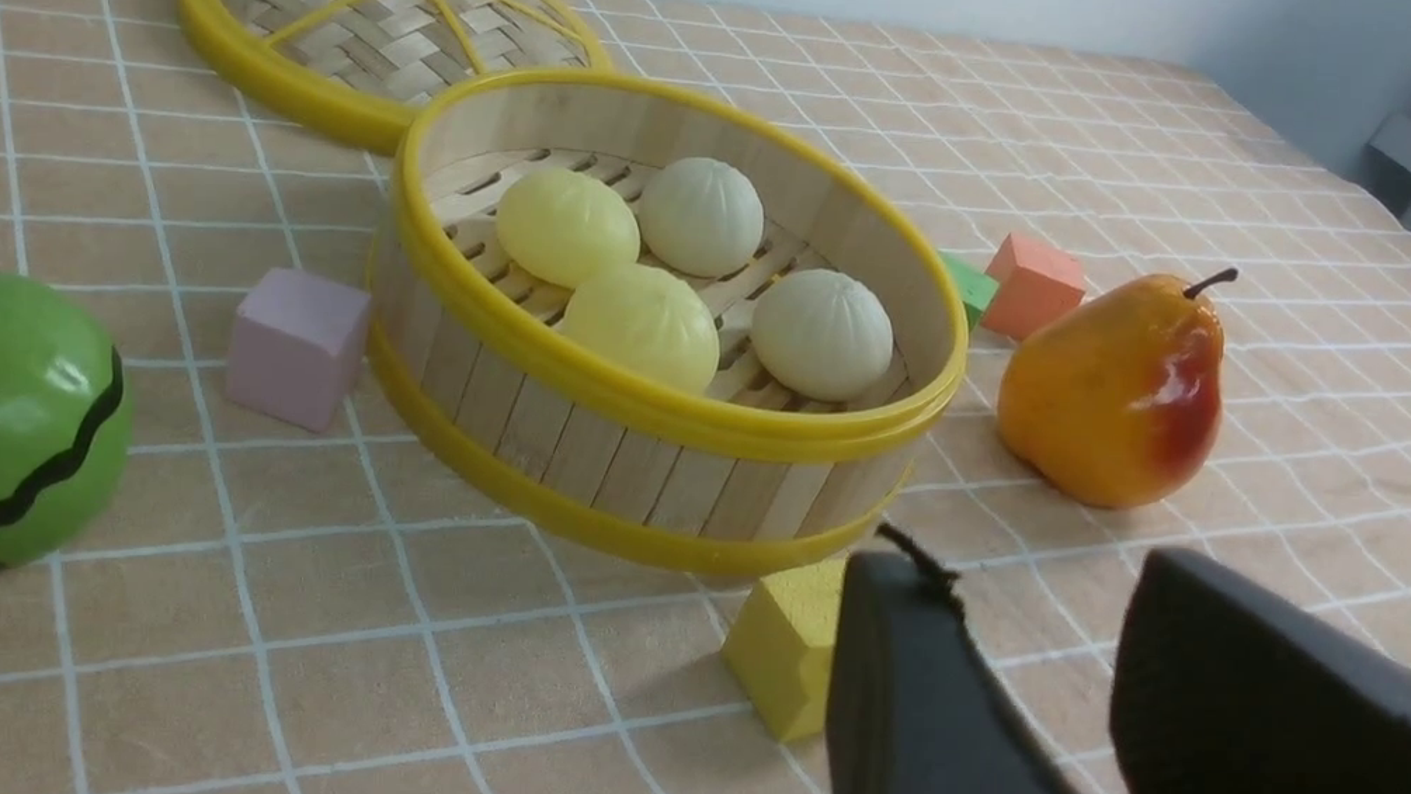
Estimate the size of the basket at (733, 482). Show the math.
Actual size ≈ 19.3 cm
Edges: (383, 223), (930, 426)
Size in the image = √((930 − 383)² + (426 − 223)²) = 583 px
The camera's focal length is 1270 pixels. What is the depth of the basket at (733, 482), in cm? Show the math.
Distance = focal length × actual size ÷ size in the image = 1270 × 19.3 ÷ 583 = 42.0 cm
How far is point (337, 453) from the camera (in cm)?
41.0
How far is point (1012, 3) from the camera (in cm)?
92.1
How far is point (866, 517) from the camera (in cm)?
44.1
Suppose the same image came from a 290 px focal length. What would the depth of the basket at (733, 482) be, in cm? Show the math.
Distance = focal length × actual size ÷ size in the image = 290 × 19.3 ÷ 583 = 9.6 cm
